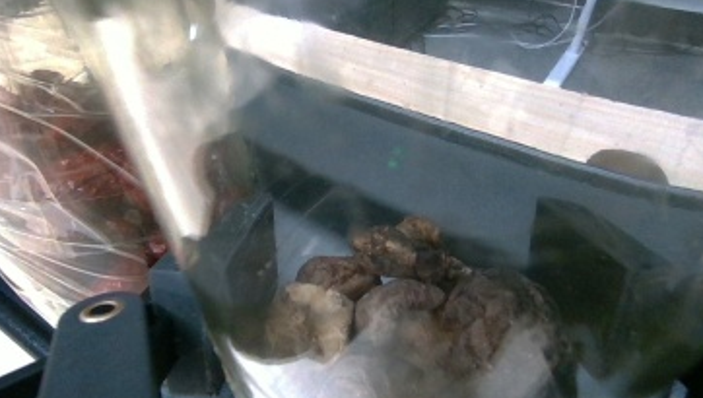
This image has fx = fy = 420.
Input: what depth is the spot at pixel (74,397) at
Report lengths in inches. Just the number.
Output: 1.9
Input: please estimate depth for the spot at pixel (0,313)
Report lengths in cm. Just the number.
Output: 16.4
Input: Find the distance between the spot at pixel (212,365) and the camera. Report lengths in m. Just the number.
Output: 0.074
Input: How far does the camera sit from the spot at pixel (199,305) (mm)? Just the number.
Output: 73
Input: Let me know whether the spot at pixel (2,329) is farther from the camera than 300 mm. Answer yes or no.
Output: no
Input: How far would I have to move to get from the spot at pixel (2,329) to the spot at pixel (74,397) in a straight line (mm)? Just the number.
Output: 151
